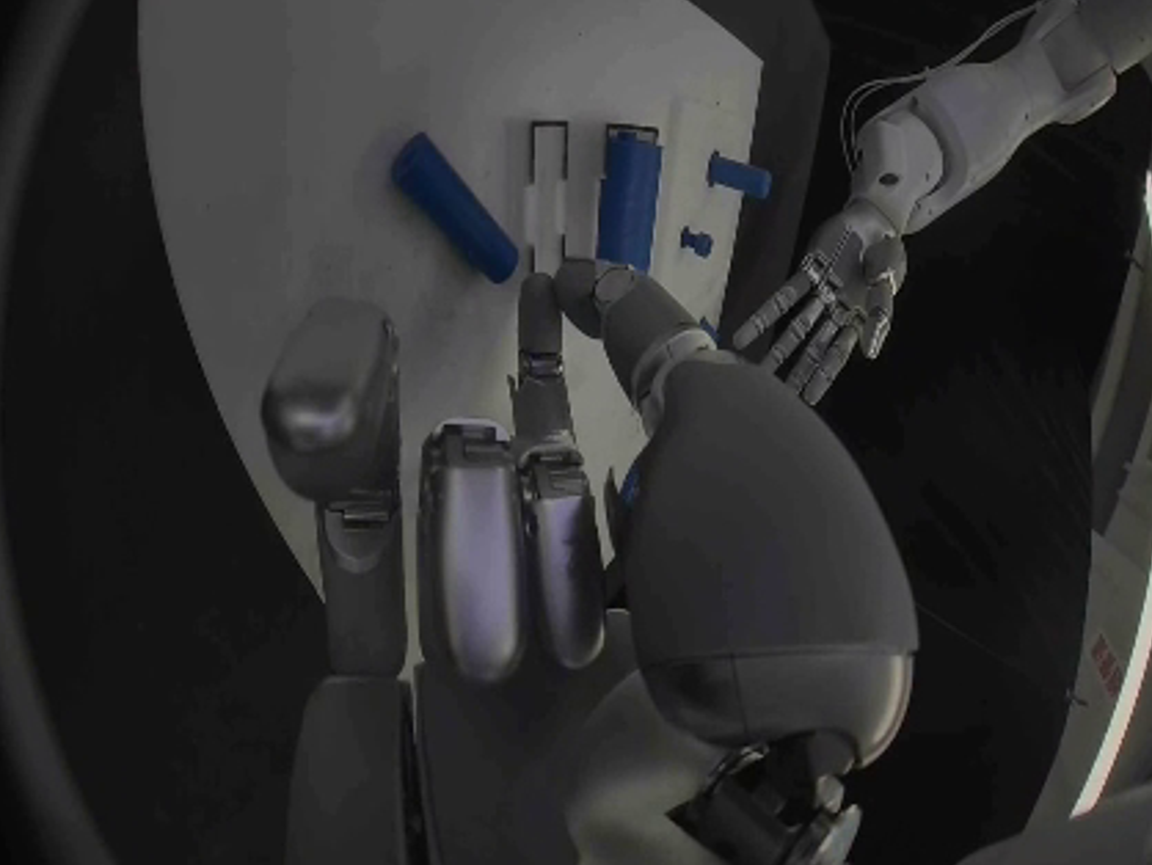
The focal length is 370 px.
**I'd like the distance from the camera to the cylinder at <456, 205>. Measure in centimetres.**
The depth is 10.6 cm.

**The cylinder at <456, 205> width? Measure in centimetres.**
1.5 cm wide.

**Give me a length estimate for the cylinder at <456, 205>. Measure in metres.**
Somewhere around 0.053 m.

